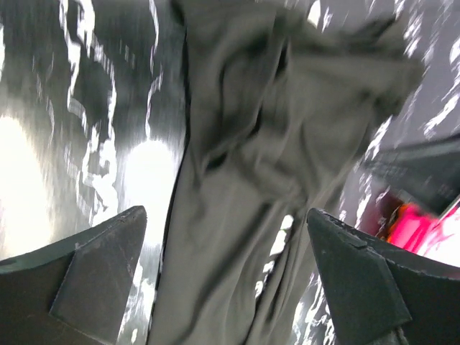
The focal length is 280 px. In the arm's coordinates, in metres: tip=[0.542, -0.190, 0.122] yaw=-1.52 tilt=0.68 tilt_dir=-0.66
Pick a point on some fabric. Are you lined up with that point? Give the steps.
Fabric: pixel (291, 98)
Going straight down, the gripper lands at: (170, 157)
Gap right in the picture ≈ 0.106 m
Gap up in the picture ≈ 0.047 m
Picture right, in the arm's axes = (cos(yaw), sin(yaw)) = (cos(-1.52), sin(-1.52)) = (0.051, -0.999)
Picture up, in the arm's axes = (-sin(yaw), cos(yaw)) = (0.999, 0.051)
Move = gap right × picture right + gap up × picture up = 0.106 × (0.051, -0.999) + 0.047 × (0.999, 0.051) = (0.052, -0.103) m
Target = tip + move = (0.542, -0.190) + (0.052, -0.103) = (0.594, -0.293) m
Distance to move = √(0.052² + (-0.103)²) = 0.115 m
Lined up (within 0.02 m)? 0.115 ≥ 0.02, so no
